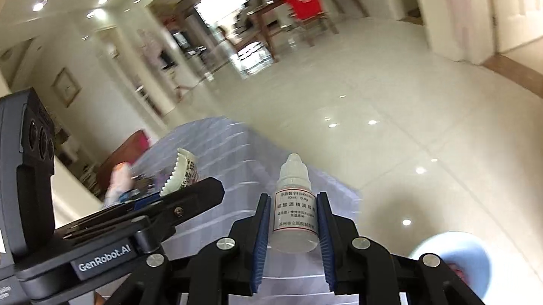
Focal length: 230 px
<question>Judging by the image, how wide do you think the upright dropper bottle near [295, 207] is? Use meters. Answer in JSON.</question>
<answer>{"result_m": 0.023}</answer>
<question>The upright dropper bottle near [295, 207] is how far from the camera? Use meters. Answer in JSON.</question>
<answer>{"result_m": 0.116}</answer>
